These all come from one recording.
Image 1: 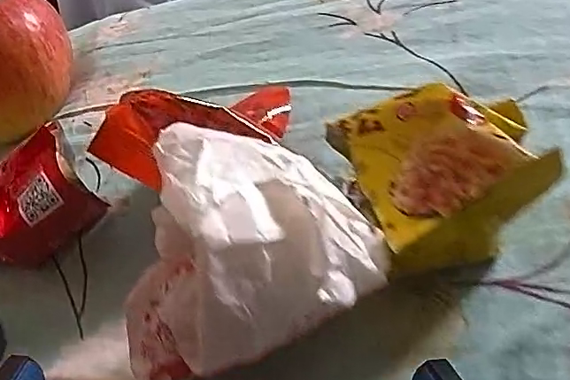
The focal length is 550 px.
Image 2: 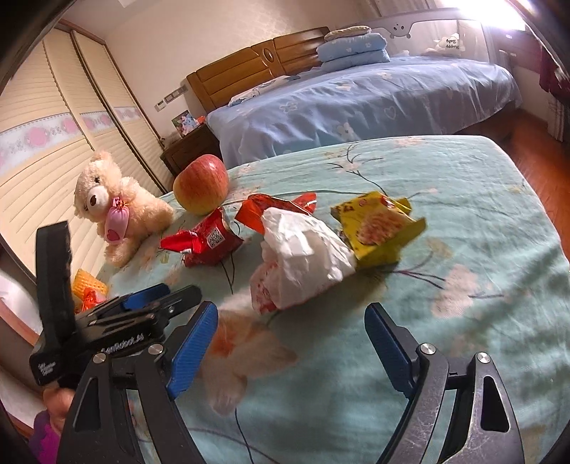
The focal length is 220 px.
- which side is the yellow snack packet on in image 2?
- Right.
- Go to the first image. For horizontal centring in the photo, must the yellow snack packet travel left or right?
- Left.
